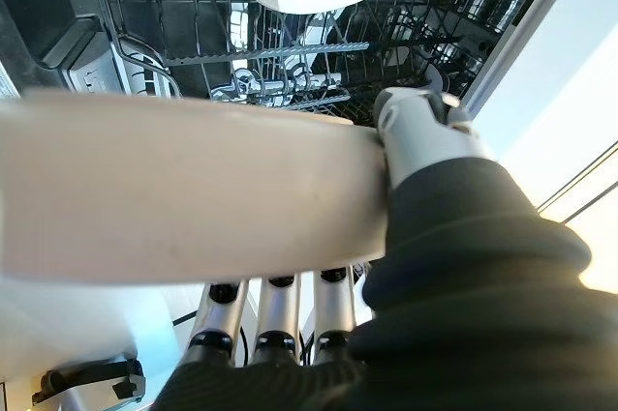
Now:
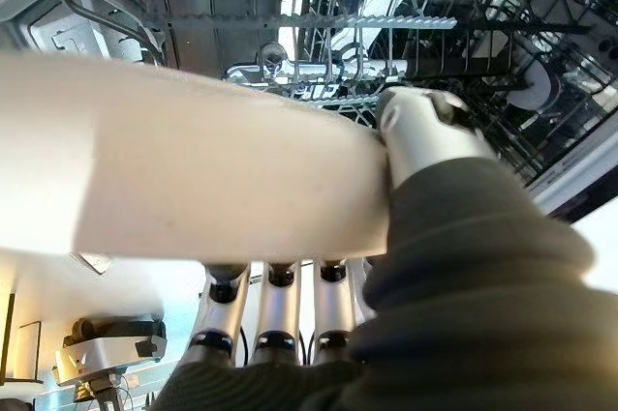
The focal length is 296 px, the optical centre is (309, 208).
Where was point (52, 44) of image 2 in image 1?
[84, 83]
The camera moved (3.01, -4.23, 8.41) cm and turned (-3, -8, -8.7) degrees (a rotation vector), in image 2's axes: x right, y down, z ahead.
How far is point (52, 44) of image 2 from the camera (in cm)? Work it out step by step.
Same point in image 1: (84, 83)
Lens distortion: small
With the camera's turn undone = (84, 83) rotated by (3, 8, 8.7) degrees = (159, 48)
Shift in x = 159 − 52 = 107 px
Pixels from centre = 159 − 309 = -150 px
Depth = (focal length × move right − pixels from centre × move ahead) ÷ shift = (296 × 3.01 − (-150) × 8.41) ÷ 107 = (890.96 − (-1261.5)) ÷ 107 = 2152.46 ÷ 107 = 20.1 cm
